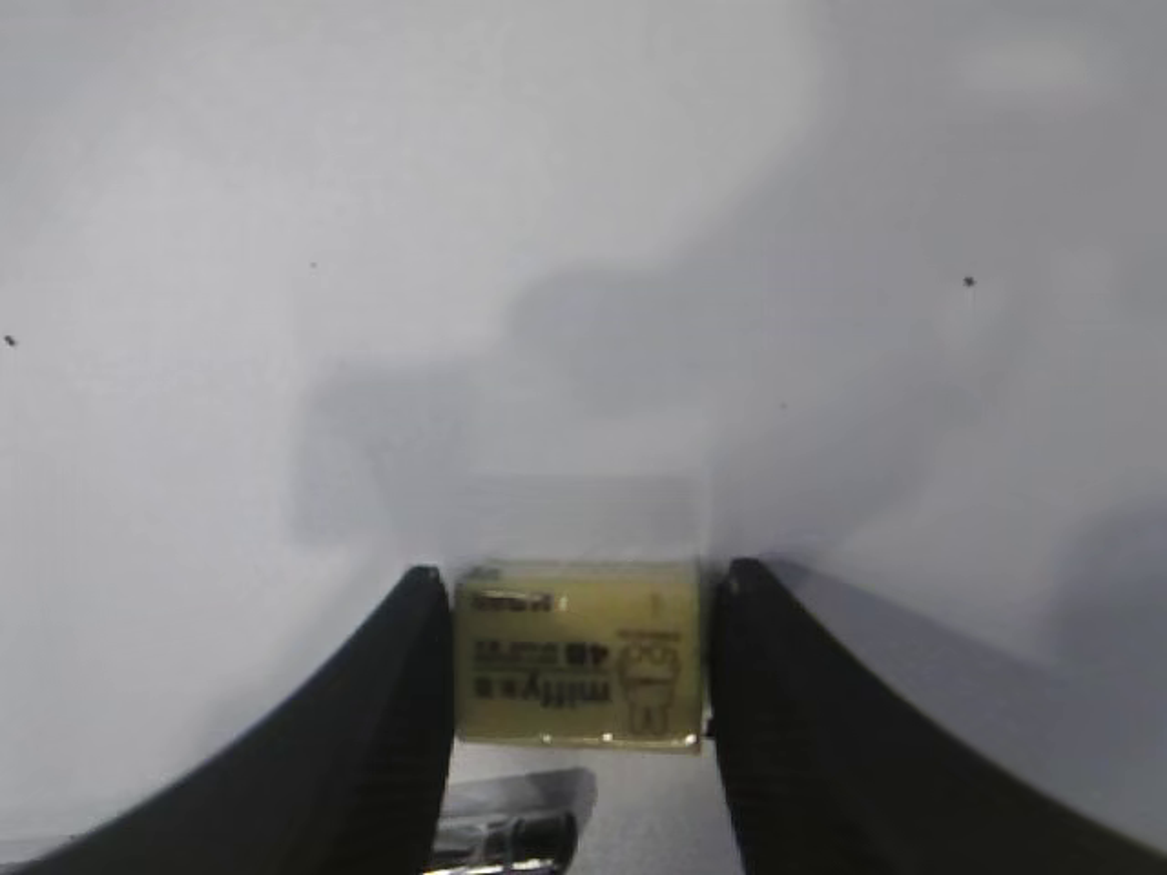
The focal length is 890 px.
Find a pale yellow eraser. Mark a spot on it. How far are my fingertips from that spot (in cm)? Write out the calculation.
Where the fingertips would meet: at (579, 590), depth ≈ 12.1 cm
Pale yellow eraser: at (577, 655), depth ≈ 11.4 cm
Forward = object depth - fingertip depth = 11.4 - 12.1 = -0.7 cm
Right of the fingertips ≈ 0.0 cm
Down from the fingertips ≈ 0.7 cm
Distance = √(forward² + right² + down²) = √((-0.7)² + 0.0² + 0.7²) = 1.0 cm
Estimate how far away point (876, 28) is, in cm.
11.4
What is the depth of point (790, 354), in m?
0.119
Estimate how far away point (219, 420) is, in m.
0.131
